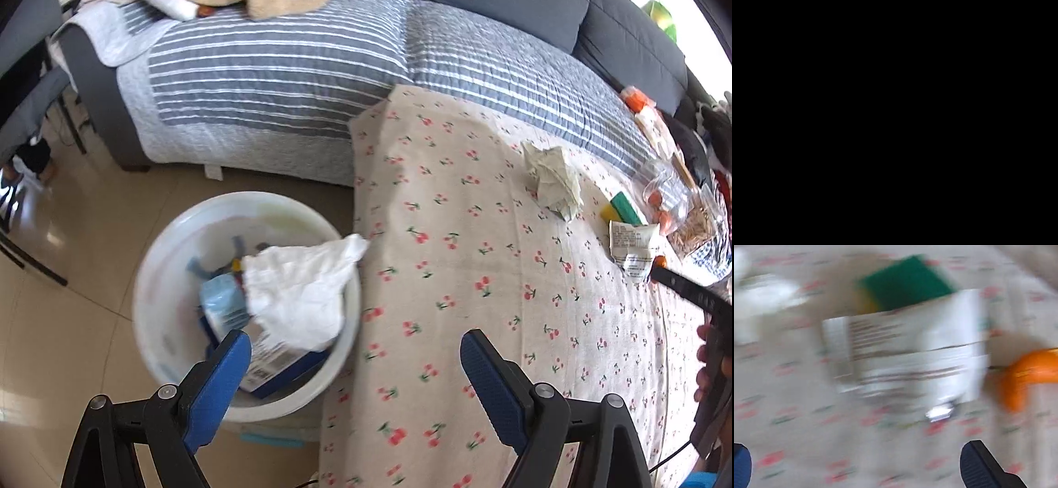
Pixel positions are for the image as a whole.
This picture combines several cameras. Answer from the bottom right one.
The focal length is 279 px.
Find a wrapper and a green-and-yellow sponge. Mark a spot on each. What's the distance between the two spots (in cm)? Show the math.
Wrapper: pixel (908, 348), depth ≈ 15.7 cm
Green-and-yellow sponge: pixel (905, 280), depth ≈ 19.7 cm
Gap in the image plane ≈ 5.1 cm
Depth gap = 19.7 − 15.7 = 4.0 cm
Straight-line distance = √(gap in the image plane² + depth gap²) = √(5.1² + 4.0²) = 6.5 cm
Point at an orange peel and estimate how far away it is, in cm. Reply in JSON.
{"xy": [1031, 372], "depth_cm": 16.0}
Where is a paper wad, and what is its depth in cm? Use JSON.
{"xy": [738, 292], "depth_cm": 20.0}
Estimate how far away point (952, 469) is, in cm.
15.3
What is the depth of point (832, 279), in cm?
23.4
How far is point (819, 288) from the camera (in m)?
0.229
